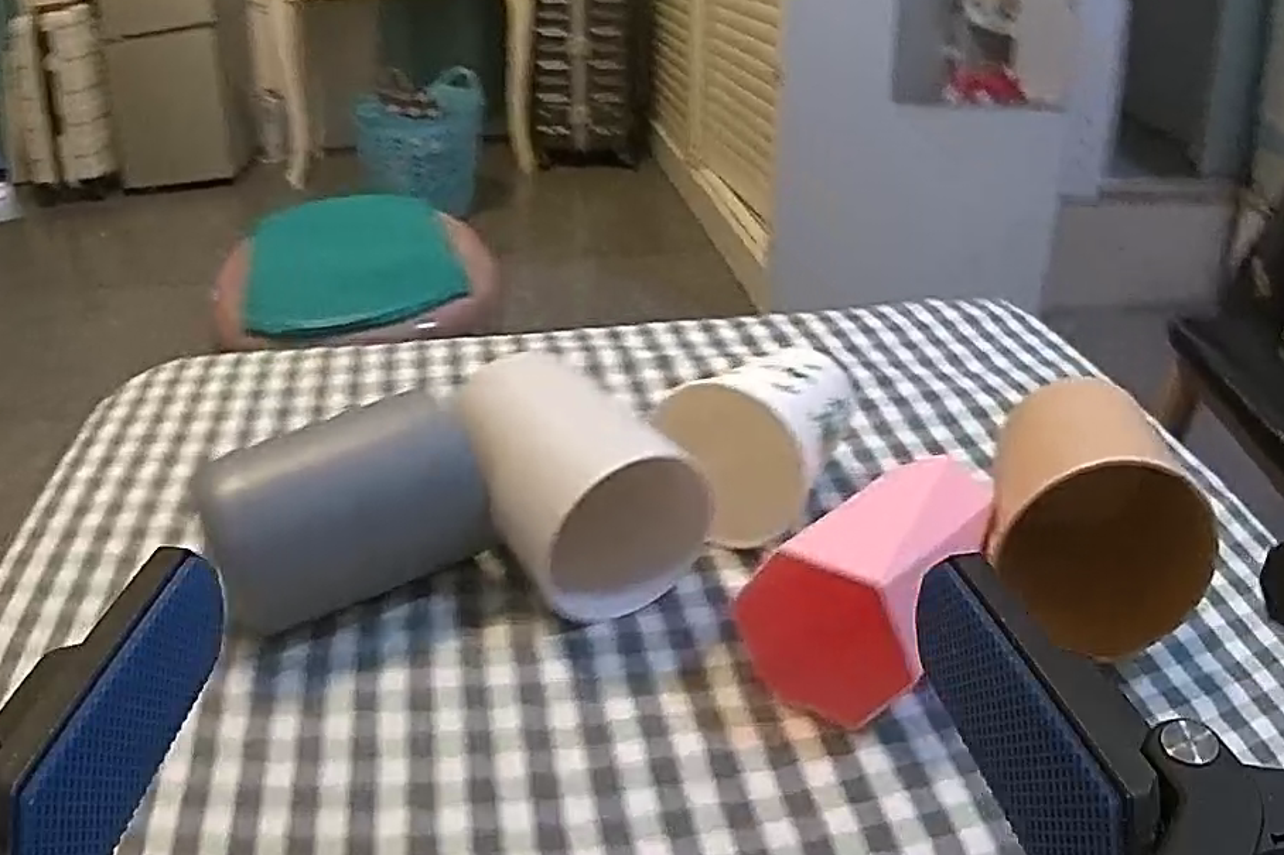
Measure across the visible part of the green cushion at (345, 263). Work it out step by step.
Real size ≈ 18.4 cm
Edge pixels: (248, 277), (451, 248)
Size in pixels = √((451 − 248)² + (277 − 248)²) = 205 px
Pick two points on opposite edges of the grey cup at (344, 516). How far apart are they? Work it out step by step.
Real size ≈ 6.7 cm
Edge pixels: (311, 425), (373, 597)
Size in pixels = √((373 − 311)² + (597 − 425)²) = 183 px
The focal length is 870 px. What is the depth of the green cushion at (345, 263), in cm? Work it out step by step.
Depth = focal length × real size / size in pixels = 870 × 18.4 / 205 = 78.1 cm
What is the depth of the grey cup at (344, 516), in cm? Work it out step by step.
Depth = focal length × real size / size in pixels = 870 × 6.7 / 183 = 31.9 cm
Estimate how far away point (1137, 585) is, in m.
0.273
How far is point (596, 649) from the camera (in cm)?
29.8
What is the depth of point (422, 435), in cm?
31.4
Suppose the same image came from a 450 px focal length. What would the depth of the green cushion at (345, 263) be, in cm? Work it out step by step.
Depth = focal length × real size / size in pixels = 450 × 18.4 / 205 = 40.4 cm
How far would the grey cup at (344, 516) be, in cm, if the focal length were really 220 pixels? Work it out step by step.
Depth = focal length × real size / size in pixels = 220 × 6.7 / 183 = 8.1 cm
